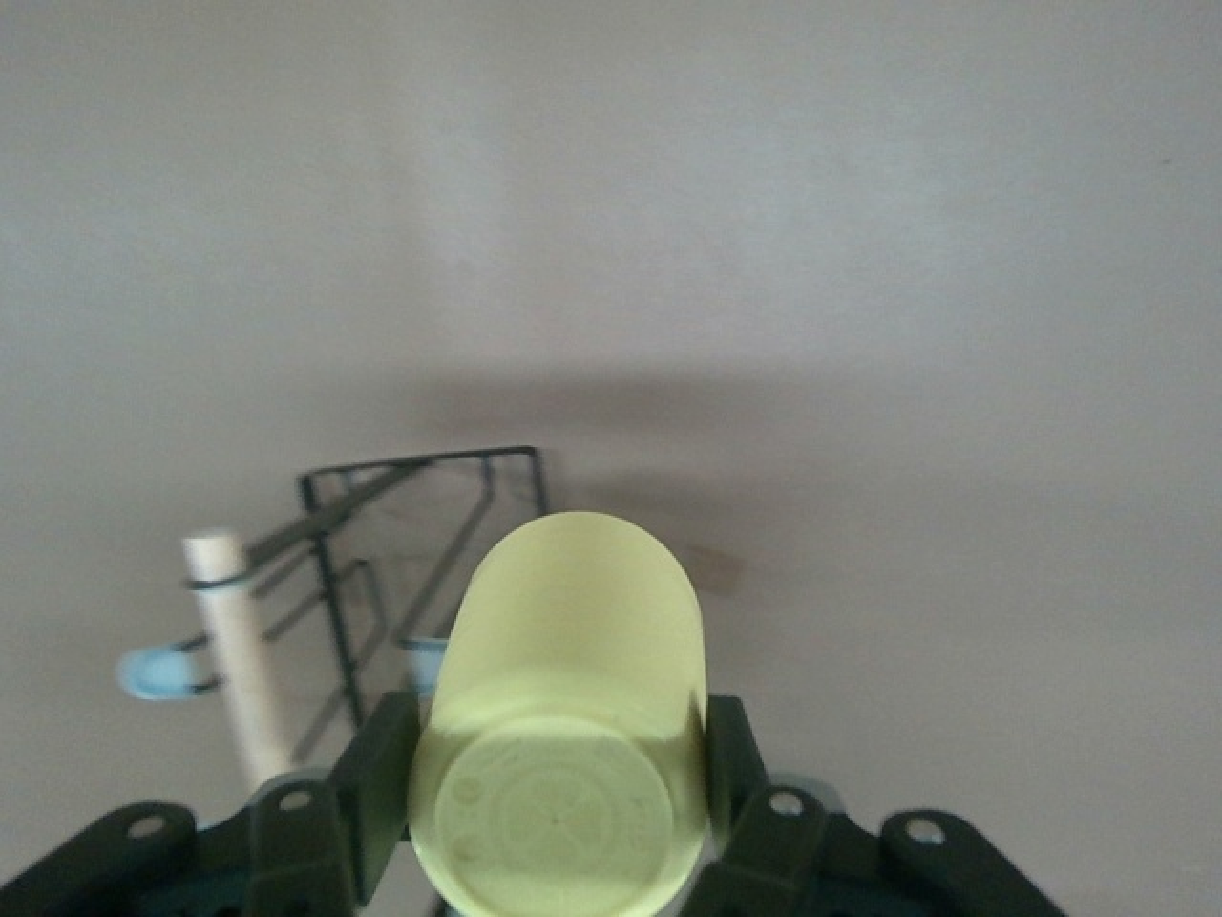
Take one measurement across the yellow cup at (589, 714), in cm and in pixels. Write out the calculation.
True size ≈ 5.4 cm
Endpoints: (430, 714), (705, 714)
Apparent size = 705 - 430 = 275 px
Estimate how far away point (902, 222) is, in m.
0.343
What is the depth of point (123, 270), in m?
0.393
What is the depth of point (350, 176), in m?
0.369
